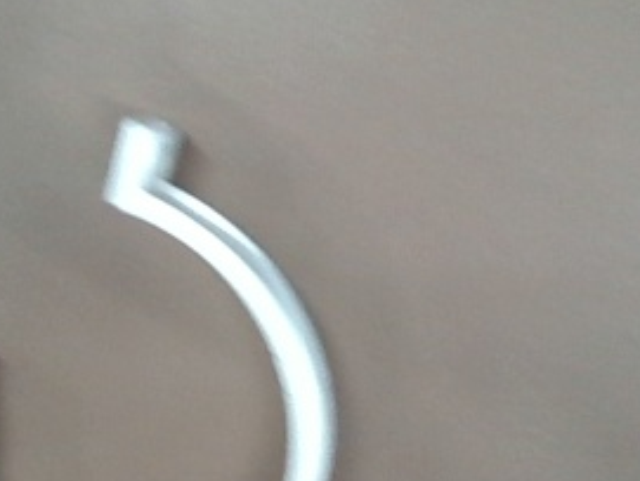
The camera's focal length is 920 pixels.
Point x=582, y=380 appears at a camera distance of 284 millimeters.
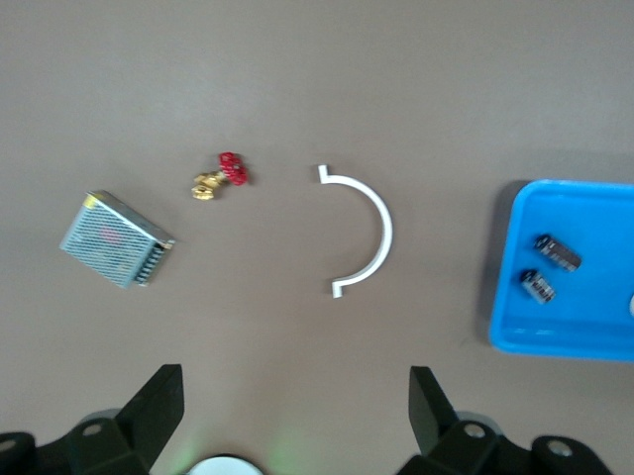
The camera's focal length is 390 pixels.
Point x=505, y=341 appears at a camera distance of 584 millimeters.
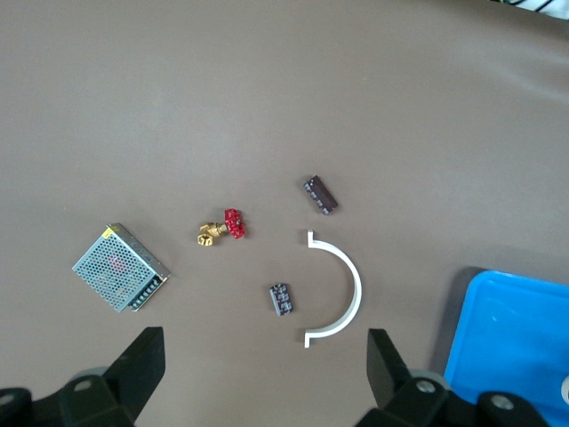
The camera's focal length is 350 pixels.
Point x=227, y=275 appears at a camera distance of 599 millimeters.
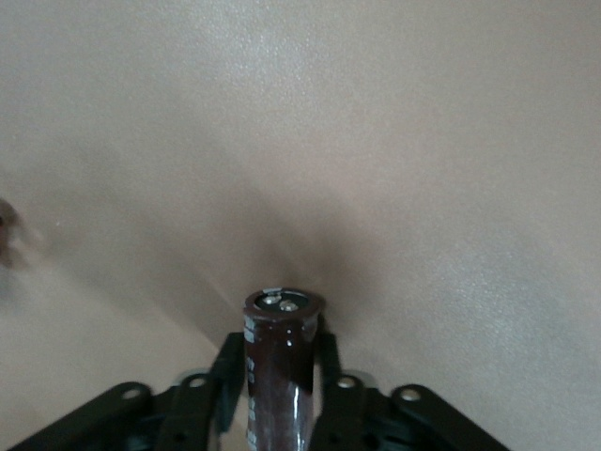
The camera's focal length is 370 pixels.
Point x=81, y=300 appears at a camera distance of 166 millimeters.
